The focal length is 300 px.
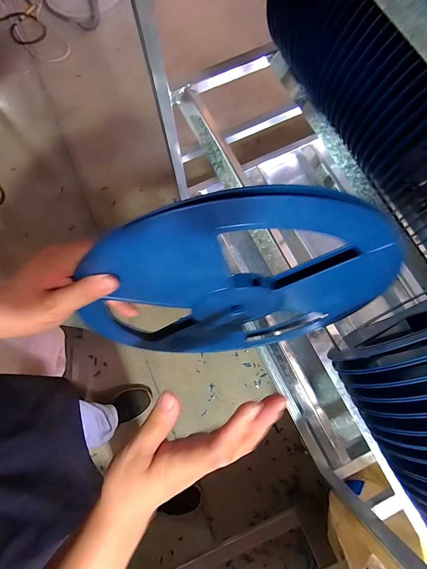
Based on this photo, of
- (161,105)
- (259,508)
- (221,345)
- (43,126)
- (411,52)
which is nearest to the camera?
(221,345)

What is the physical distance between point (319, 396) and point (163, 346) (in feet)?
2.20

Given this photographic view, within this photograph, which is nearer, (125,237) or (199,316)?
(125,237)

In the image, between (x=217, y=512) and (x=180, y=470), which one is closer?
(x=180, y=470)

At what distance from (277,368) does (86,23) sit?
1.83 metres

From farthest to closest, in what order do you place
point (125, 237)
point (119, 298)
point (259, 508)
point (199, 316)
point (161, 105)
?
point (259, 508), point (161, 105), point (199, 316), point (119, 298), point (125, 237)

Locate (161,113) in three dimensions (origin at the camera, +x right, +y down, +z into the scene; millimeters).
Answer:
(-118, -389, 673)

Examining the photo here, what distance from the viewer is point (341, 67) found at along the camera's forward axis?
0.61 meters

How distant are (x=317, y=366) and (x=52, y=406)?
2.314ft

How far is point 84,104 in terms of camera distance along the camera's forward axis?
4.518 ft

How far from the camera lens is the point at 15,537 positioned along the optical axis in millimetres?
412

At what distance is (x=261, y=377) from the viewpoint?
104.3 cm

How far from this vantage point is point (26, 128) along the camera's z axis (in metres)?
1.39

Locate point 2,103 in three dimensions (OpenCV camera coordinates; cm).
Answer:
(-98.6, -84.3, 138.2)

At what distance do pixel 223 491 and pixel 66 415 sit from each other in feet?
2.03

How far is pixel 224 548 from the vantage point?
32.38 inches

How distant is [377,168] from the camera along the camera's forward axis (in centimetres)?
67.2

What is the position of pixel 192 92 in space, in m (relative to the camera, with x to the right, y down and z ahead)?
(-0.046, -0.417, 0.642)

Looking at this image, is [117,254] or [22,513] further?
[22,513]

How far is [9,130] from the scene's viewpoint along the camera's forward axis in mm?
1389

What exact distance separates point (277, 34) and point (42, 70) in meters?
1.35

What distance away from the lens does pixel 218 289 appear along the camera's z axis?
0.925ft

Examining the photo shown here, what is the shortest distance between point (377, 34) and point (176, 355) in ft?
3.34
